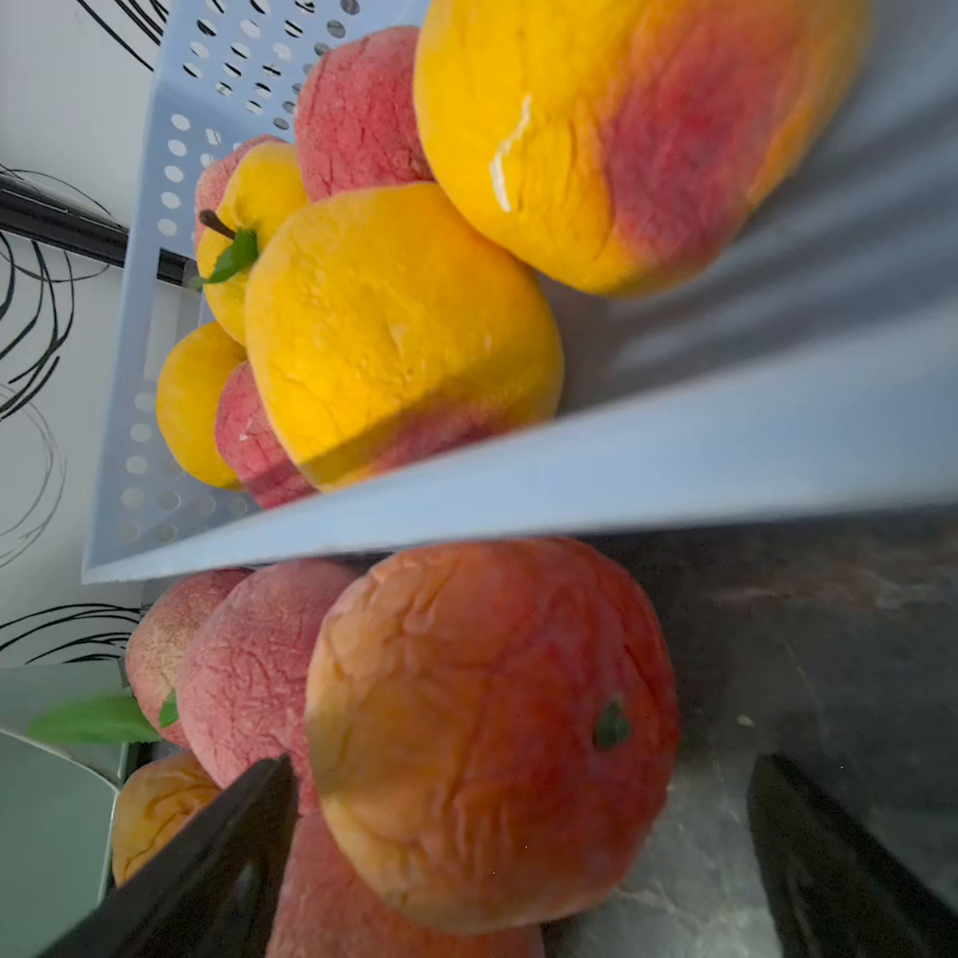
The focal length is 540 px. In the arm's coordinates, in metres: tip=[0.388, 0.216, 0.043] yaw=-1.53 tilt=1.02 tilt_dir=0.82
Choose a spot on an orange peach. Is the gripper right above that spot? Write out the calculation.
Orange peach: at (486, 705)
Spot straight below the gripper: (527, 781)
Gap right in the image ~ 0.016 m, after correcting for the viewing angle (in raw pixels, the point is left of the landing spot)
Gap up in the image ~ 0.017 m
Image right, in the arm's axes = (cos(yaw), sin(yaw)) = (cos(-1.53), sin(-1.53)) = (0.041, -0.999)
Image up, in the arm's axes = (-sin(yaw), cos(yaw)) = (0.999, 0.041)
Move = gap right * image right + gap up * image up = 0.016 * (0.041, -0.999) + 0.017 * (0.999, 0.041) = (0.018, -0.015) m
Target = tip + move = (0.388, 0.216) + (0.018, -0.015) = (0.406, 0.201) m
Distance to move = sqrt(0.018**2 + (-0.015)**2) = 0.023 m
Lined up (within 0.02 m)? 0.023 >= 0.02, so no
